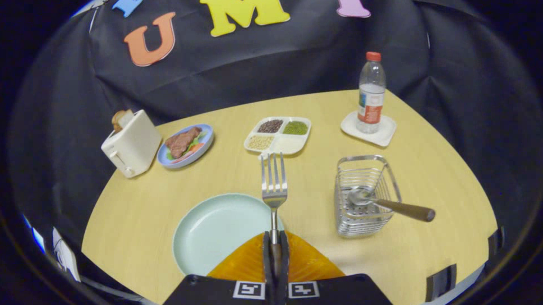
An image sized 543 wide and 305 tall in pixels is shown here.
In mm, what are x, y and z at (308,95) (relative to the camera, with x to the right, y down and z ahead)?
(146, -268, 689)

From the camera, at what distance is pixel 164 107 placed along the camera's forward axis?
793 millimetres

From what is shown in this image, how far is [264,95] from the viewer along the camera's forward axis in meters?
0.798

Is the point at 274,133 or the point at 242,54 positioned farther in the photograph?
the point at 242,54

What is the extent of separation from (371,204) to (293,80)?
685 millimetres

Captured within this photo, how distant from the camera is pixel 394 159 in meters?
0.329

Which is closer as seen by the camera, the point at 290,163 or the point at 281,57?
the point at 290,163

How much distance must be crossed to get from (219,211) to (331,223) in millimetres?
197

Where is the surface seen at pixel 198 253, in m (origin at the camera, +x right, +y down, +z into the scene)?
(-0.126, 0.193, 0.240)

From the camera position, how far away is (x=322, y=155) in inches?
15.36

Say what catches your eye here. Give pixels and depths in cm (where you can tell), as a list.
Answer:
- silver metal fork [274,185]
- worktop [141,213]: 33.4 cm

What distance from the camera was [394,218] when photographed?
22.5 cm

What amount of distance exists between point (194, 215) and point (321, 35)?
846mm

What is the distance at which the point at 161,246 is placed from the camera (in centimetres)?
25.8

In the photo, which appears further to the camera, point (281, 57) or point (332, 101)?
point (281, 57)

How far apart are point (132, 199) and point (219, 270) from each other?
0.478 metres

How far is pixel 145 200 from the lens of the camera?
1.211 ft

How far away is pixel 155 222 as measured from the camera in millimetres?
310
